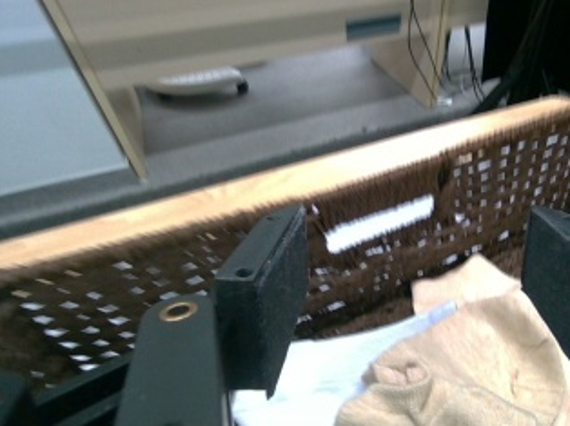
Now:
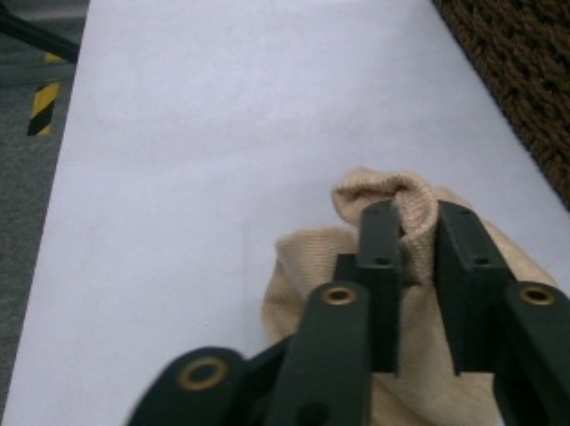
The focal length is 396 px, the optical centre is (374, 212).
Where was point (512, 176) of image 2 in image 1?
out of view
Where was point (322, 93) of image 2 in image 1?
out of view
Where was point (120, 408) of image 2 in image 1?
out of view
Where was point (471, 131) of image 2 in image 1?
out of view
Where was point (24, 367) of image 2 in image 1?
out of view
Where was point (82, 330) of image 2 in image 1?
out of view
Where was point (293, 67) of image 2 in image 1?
out of view
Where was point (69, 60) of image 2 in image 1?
out of view
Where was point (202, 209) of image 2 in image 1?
out of view
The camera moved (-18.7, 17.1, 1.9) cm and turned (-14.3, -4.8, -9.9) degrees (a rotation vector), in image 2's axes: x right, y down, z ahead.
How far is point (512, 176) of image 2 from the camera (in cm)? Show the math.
Same point in image 1: out of view, so can't triangulate
Estimated depth ≈ 17.7 cm
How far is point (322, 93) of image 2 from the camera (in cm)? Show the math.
Same point in image 1: out of view, so can't triangulate
Estimated depth ≈ 19.9 cm
